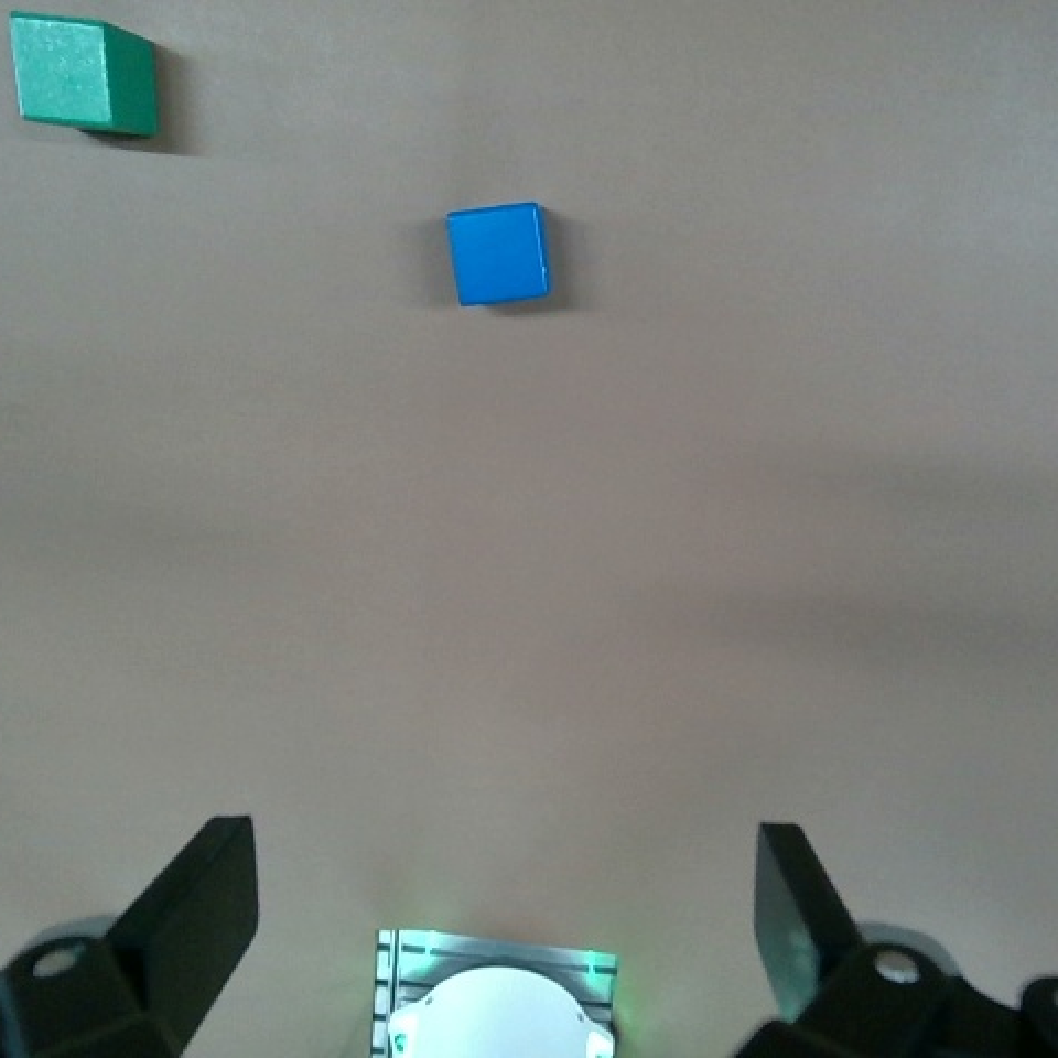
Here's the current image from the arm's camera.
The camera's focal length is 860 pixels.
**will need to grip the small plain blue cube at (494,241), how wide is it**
I'd say 5.1 cm.

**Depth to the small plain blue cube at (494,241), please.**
The depth is 46.1 cm.

